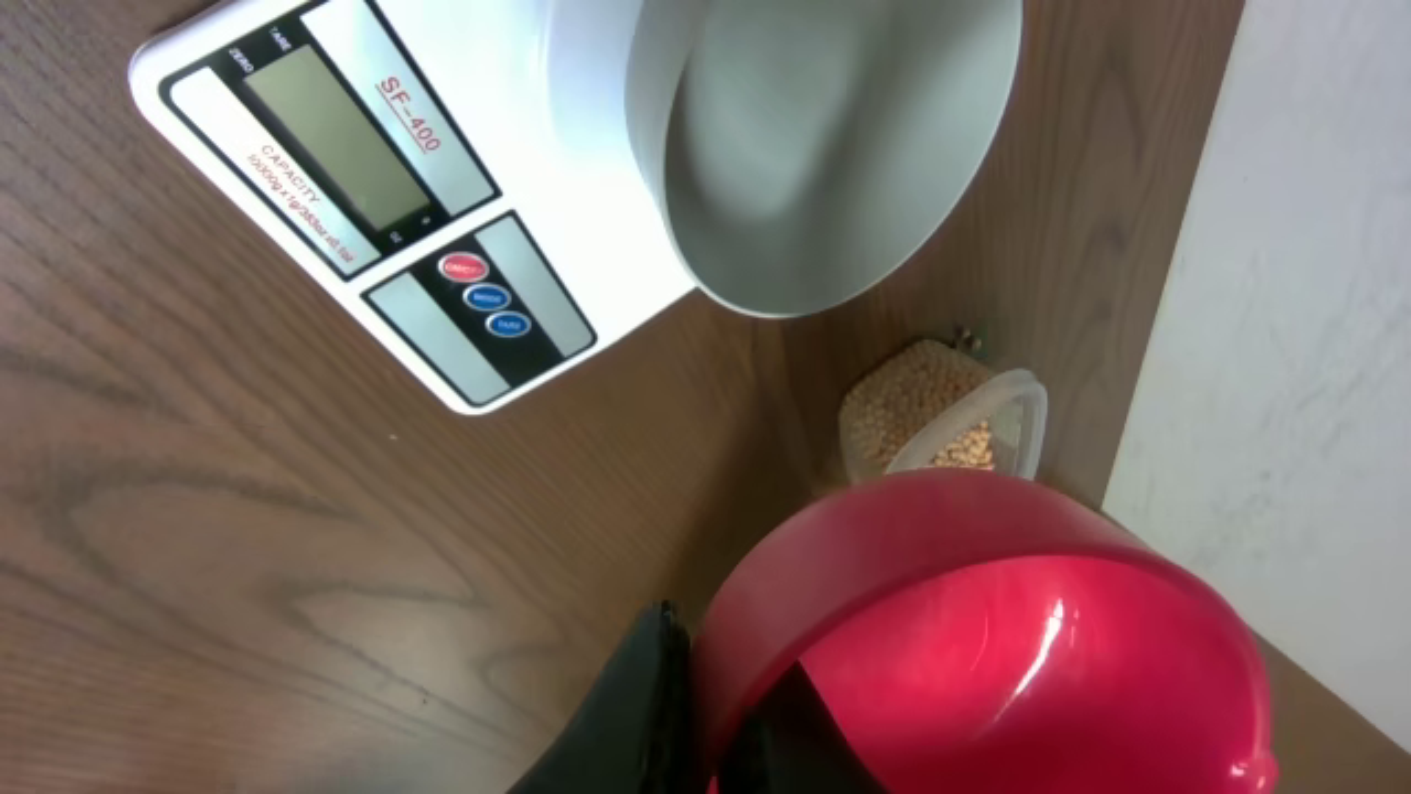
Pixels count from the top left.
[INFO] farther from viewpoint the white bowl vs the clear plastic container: the clear plastic container
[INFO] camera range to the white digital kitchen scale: 220 mm
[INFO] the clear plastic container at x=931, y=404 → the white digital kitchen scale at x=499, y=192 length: 262 mm
